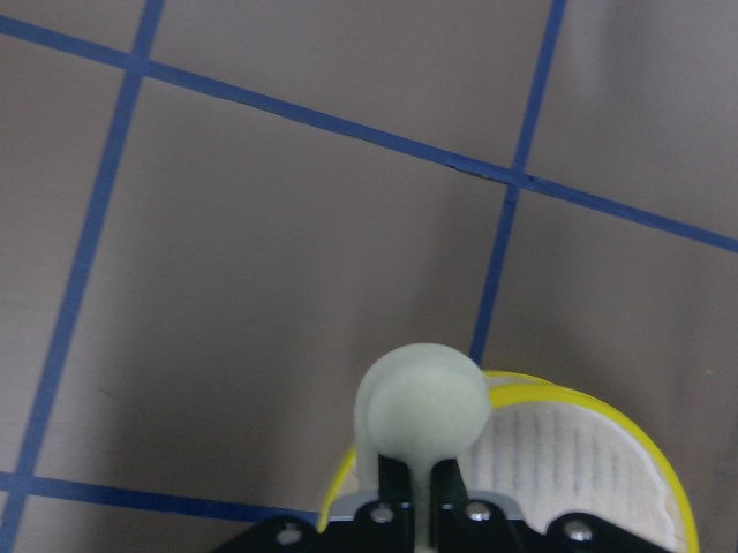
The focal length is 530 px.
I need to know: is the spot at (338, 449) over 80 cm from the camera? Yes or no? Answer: no
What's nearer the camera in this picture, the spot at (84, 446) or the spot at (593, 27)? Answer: Pretty sure it's the spot at (84, 446).
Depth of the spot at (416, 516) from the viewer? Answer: The spot at (416, 516) sits about 13.9 cm away.
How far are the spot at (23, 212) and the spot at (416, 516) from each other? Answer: ~26.9 cm
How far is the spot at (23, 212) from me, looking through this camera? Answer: Estimated at 28.8 cm.
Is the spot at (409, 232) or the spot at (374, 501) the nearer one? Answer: Looks like the spot at (374, 501).
